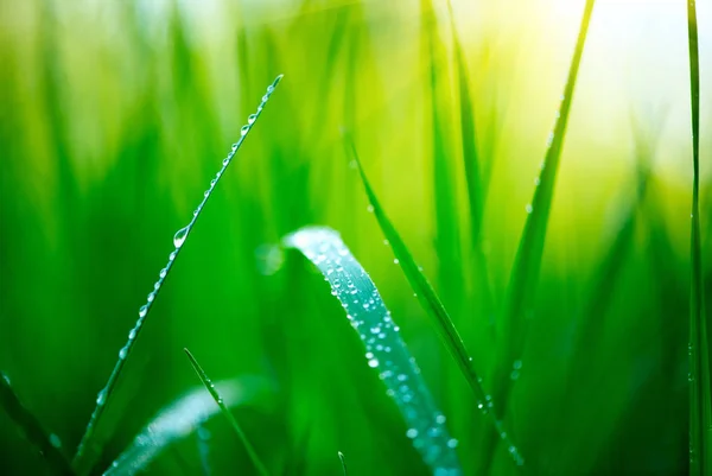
| the narrow grass blade at pixel (434, 308) measured width (millimeters) | 3 |
